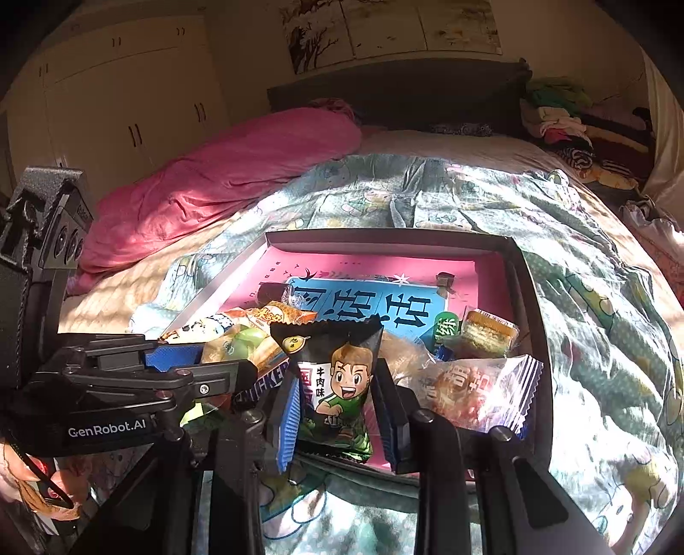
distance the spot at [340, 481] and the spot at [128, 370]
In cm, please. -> around 14.8cm
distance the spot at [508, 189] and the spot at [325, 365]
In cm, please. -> around 51.9cm
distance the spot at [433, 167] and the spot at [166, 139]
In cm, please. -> around 248.1cm
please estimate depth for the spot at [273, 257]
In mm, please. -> around 326mm
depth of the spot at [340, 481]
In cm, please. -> around 12.4cm
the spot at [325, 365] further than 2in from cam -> yes
